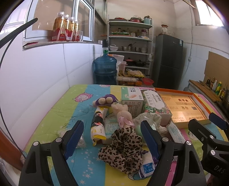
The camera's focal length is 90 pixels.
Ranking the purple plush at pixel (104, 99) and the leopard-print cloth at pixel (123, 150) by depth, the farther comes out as the purple plush.
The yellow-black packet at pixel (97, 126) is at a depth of 19.6 centimeters.
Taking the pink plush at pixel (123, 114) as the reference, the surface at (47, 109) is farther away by 9.7 centimeters.
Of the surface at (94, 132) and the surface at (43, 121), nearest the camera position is the surface at (94, 132).
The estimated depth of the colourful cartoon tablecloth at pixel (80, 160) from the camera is 15.7 centimeters.
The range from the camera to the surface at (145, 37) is 158.1 centimeters.
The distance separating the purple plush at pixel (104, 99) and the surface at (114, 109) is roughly 4.1 centimeters.
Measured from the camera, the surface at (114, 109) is 22.5 centimeters away.
